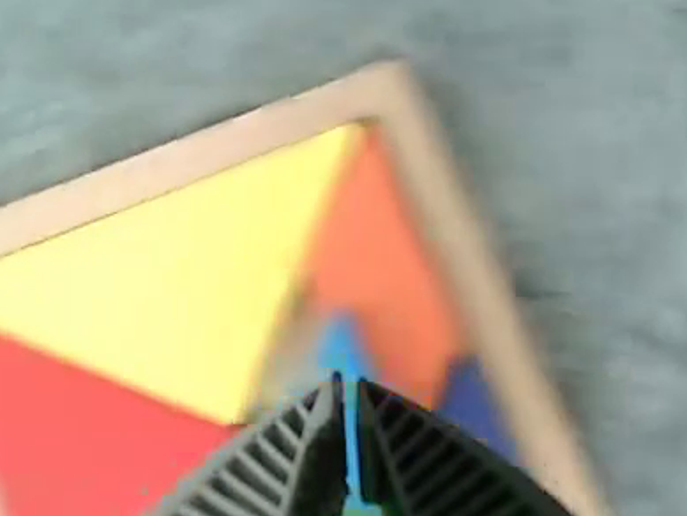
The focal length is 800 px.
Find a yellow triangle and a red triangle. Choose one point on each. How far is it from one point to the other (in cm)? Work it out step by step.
Yellow triangle: pixel (161, 297), depth ≈ 15.1 cm
Red triangle: pixel (80, 451), depth ≈ 15.1 cm
Offset across the image ≈ 3.2 cm
Depth offset = 15.1 - 15.1 = 0.0 cm
Distance = √(offset across the image² + depth offset²) = √(3.2² + 0.0²) = 3.2 cm
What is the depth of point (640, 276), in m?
0.153
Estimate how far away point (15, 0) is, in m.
0.152
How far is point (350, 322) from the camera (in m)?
0.153
